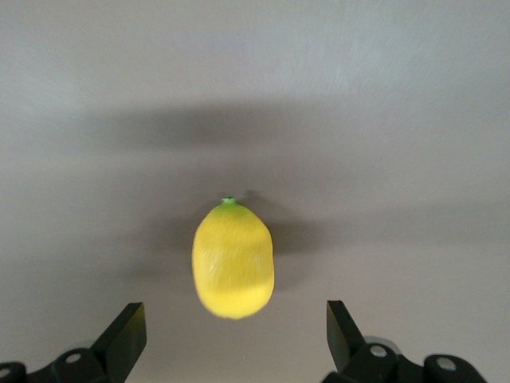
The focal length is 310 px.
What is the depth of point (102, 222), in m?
0.272
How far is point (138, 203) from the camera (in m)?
0.264
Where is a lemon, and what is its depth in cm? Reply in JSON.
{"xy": [233, 260], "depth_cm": 21.2}
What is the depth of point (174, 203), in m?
0.262
